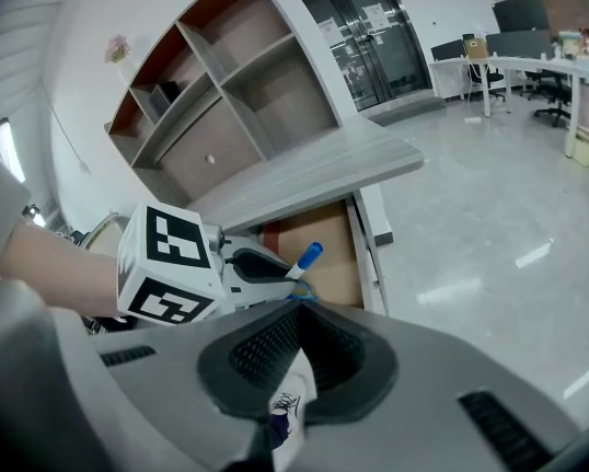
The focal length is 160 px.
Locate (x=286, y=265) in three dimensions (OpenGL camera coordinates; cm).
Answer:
(-1.2, -4.1, -23.1)

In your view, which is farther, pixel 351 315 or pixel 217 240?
pixel 217 240

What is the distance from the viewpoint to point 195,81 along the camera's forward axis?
24.0cm

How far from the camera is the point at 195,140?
1.718 ft

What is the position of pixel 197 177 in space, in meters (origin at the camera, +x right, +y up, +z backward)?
(-0.427, 0.244, -0.643)

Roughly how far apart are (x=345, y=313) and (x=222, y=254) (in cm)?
14.0

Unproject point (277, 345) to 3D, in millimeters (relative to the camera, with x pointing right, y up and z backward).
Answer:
(-10, -60, -84)

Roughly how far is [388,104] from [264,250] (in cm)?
260.9

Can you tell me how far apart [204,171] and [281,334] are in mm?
725

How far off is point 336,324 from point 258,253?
0.156 meters

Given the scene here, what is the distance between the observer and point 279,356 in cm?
8.5

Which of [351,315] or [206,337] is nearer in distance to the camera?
[206,337]

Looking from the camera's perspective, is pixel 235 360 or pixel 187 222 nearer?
pixel 235 360

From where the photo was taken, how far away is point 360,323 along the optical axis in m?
0.074

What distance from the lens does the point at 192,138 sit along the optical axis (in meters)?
0.516

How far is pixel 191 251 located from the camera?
116mm

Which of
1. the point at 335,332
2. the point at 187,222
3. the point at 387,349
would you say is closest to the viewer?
the point at 387,349

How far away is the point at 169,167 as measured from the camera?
605mm

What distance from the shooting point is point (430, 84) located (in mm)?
1261

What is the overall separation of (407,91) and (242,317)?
2.842m

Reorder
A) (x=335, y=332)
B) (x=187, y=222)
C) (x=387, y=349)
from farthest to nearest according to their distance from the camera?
(x=187, y=222) > (x=335, y=332) > (x=387, y=349)

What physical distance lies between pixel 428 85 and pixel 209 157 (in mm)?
2822

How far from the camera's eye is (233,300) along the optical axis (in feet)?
0.503
